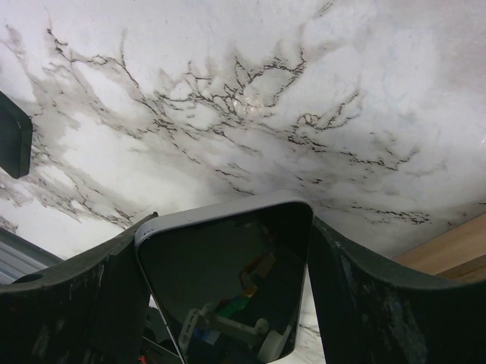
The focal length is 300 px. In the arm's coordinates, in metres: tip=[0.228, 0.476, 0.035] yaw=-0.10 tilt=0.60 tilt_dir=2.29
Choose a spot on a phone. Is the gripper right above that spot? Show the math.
Phone: pixel (223, 265)
Spot straight below the gripper: (232, 223)
Offset right in the image ≈ 0.008 m, after correcting for the viewing angle (in raw pixels, the point is left of the landing spot)
Offset up in the image ≈ -0.003 m
Image right, in the arm's axes = (cos(yaw), sin(yaw)) = (cos(-0.10), sin(-0.10)) = (0.995, -0.100)
Image up, in the arm's axes = (-sin(yaw), cos(yaw)) = (0.100, 0.995)
Move = offset right × image right + offset up × image up = 0.008 × (0.995, -0.100) + (-0.003) × (0.100, 0.995) = (0.008, -0.004) m
Target = tip + move = (0.228, 0.476) + (0.008, -0.004) = (0.236, 0.472) m
Length of the move = √(0.008² + (-0.004)²) = 0.009 m
Lined up (within 0.02 m)? 0.009 < 0.02, so yes
